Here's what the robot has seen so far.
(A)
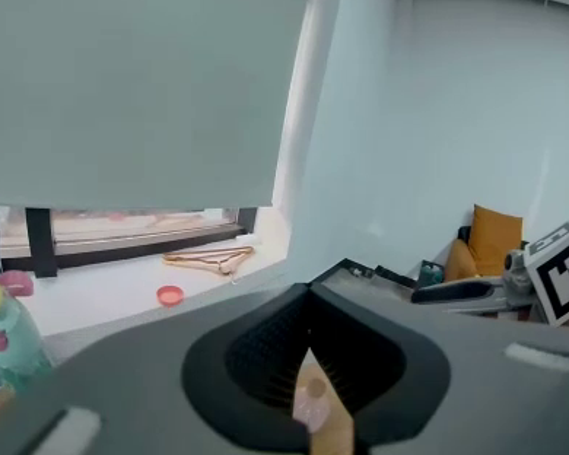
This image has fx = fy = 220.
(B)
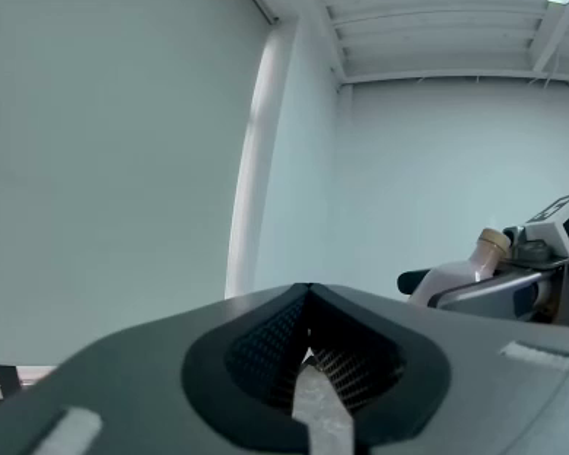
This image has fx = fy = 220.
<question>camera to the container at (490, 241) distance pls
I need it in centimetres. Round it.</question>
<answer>about 15 cm</answer>
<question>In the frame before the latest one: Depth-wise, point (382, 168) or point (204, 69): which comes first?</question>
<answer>point (204, 69)</answer>
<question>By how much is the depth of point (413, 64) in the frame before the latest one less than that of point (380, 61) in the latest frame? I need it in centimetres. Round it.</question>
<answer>30 cm</answer>
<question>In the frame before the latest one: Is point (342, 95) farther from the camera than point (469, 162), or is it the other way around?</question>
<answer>point (469, 162)</answer>
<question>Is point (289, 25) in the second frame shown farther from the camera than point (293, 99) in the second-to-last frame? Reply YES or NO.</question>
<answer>YES</answer>
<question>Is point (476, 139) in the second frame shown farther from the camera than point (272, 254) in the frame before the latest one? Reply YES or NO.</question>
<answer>YES</answer>
